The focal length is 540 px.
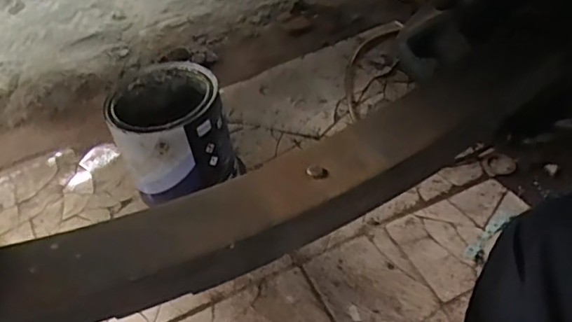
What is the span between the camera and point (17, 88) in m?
0.956

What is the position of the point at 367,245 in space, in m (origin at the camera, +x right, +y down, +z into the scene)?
(0.104, 0.107, 0.686)

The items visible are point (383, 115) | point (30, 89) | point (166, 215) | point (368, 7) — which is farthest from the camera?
point (368, 7)

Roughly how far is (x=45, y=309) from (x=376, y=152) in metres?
0.272

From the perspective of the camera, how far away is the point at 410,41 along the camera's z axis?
0.866m

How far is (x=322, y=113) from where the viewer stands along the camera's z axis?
855 millimetres

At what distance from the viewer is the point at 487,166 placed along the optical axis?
0.759m

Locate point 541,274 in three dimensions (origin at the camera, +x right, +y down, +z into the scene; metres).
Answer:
(0.189, 0.084, 0.399)

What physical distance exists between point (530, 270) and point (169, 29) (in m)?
0.864

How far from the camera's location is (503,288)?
16.42 inches

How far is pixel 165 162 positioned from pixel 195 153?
3.9 centimetres

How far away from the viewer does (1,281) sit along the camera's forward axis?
332mm

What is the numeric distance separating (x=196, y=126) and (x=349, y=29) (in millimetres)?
470

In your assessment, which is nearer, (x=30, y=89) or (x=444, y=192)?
(x=444, y=192)

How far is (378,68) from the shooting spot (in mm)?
932

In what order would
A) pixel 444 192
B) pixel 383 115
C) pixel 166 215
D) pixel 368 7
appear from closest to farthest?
pixel 166 215, pixel 383 115, pixel 444 192, pixel 368 7

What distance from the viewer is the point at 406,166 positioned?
451mm

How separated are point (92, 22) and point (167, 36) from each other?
0.212m

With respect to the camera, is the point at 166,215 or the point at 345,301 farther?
the point at 345,301

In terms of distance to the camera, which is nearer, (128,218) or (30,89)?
(128,218)

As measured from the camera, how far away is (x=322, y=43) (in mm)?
1012

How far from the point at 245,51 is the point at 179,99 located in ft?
0.834

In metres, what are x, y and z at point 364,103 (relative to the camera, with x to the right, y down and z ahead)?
(0.126, -0.092, 0.872)
